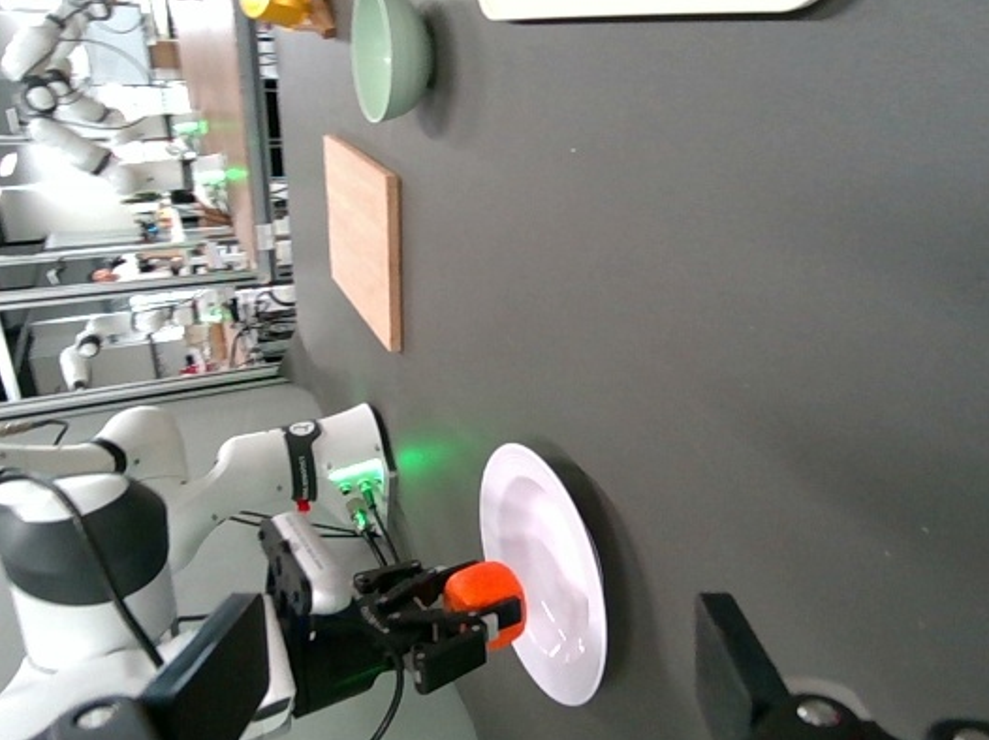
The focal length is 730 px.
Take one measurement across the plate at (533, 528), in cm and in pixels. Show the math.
True span ≈ 21.2 cm
Edge pixels: (507, 446), (586, 701)
Apparent span = √((586 − 507)² + (701 − 446)²) = 267 px
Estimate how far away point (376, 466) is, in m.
1.116
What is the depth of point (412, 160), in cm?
83.1
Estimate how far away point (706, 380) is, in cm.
43.4
